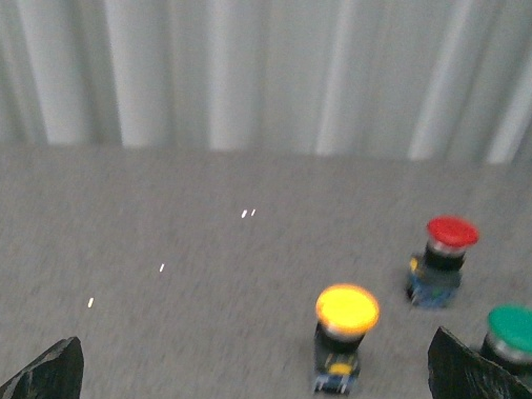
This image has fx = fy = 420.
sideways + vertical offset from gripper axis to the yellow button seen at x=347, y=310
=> 7.7 cm to the right, 8.8 cm down
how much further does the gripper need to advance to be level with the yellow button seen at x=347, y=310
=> 13.2 cm
